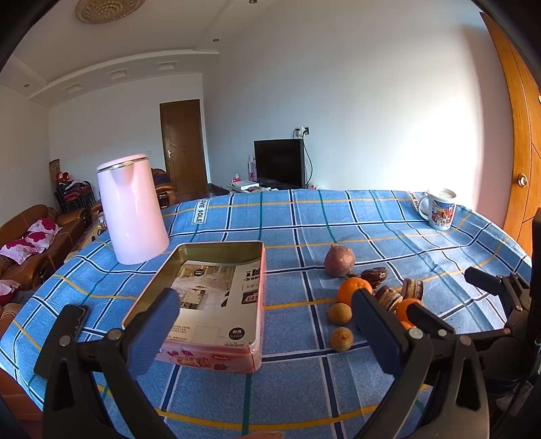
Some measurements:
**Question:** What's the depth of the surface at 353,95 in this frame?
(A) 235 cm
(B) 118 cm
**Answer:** B

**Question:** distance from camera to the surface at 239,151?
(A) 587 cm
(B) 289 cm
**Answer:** B

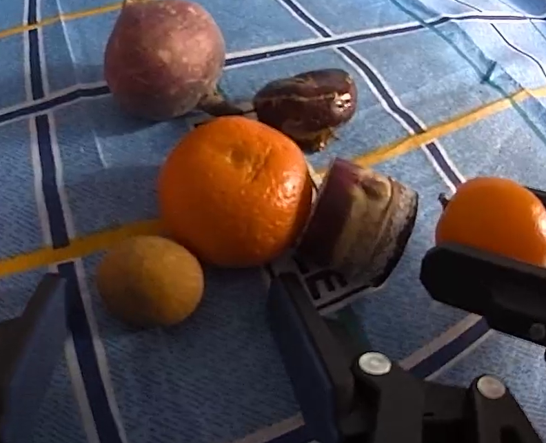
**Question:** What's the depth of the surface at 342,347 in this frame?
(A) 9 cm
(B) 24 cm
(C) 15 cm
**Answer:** A

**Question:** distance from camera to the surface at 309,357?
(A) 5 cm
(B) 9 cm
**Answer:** B

